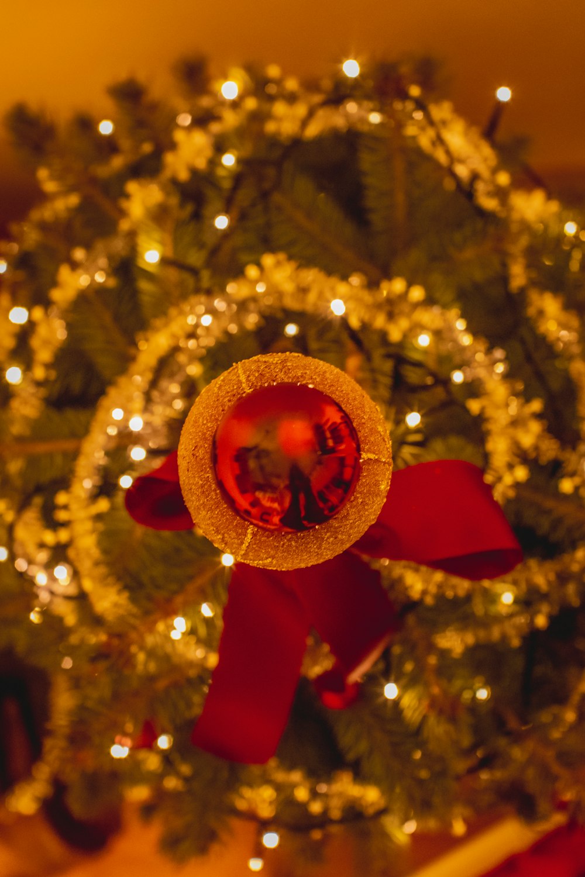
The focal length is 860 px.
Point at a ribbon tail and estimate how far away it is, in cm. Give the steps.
Pixel: (253, 669)
Opposite edges: (235, 760), (272, 573)
Apparent size = sqrt((272 - 235)**2 + (760 - 573)**2) = 191 px
Real size ~ 9.2 cm
Distance from the camera = focal length * real size / apparent size = 860 * 9.2 / 191 = 41.4 cm
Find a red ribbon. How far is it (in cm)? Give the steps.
Pixel: (330, 597)
Opposite edges: (193, 734), (491, 496)
Apparent size = sqrt((491 - 193)**2 + (734 - 496)**2) = 381 px
Real size ~ 18.4 cm
Distance from the camera = focal length * real size / apparent size = 860 * 18.4 / 381 = 41.5 cm
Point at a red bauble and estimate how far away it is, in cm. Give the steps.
Pixel: (287, 457)
Opposite edges: (248, 394), (323, 522)
Apparent size = sqrt((323 - 248)**2 + (522 - 394)**2) = 148 px
Real size ~ 5.9 cm
Distance from the camera = focal length * real size / apparent size = 860 * 5.9 / 148 = 34.3 cm
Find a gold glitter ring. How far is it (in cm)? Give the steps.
Pixel: (229, 518)
Opposite edges: (275, 354), (289, 568)
Apparent size = sqrt((289 - 275)**2 + (568 - 354)**2) = 214 px
Real size ~ 8.8 cm
Distance from the camera = focal length * real size / apparent size = 860 * 8.8 / 214 = 35.4 cm
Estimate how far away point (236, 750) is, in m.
0.416
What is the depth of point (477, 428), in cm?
48.7
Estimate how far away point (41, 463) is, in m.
0.503
